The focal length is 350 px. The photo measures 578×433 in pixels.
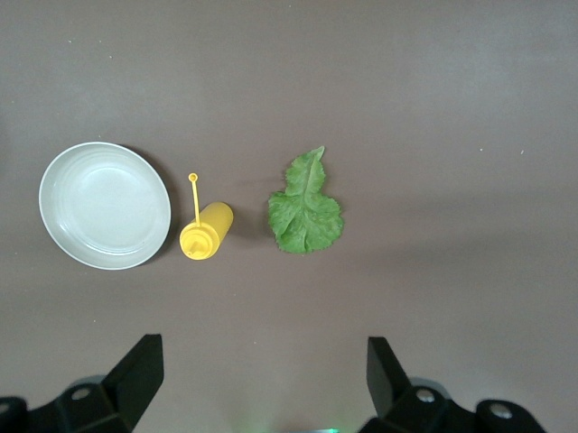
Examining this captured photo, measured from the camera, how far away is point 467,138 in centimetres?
53.0

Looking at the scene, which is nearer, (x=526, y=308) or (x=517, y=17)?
(x=517, y=17)

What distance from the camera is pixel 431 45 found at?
0.500 m

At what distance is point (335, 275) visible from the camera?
1.906ft

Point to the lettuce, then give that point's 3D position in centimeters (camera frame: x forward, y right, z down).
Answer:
[306, 210], at (53.5, 2.3, -1.1)

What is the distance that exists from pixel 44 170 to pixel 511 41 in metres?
0.727

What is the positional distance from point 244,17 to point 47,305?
0.567 meters

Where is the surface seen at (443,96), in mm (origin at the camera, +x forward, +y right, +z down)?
(516, 227, -182)

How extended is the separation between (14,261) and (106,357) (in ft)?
0.732

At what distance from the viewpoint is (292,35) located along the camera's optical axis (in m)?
0.497

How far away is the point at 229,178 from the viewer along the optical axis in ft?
1.783

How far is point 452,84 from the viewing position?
513 mm

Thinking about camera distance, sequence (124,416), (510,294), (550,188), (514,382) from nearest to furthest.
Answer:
(124,416) → (550,188) → (510,294) → (514,382)

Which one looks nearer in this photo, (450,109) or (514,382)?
(450,109)

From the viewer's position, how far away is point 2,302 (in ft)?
1.936

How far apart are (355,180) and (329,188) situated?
1.67 inches

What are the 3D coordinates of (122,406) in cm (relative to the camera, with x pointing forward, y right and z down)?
(11.5, -5.6, 6.3)

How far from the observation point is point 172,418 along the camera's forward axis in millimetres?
645
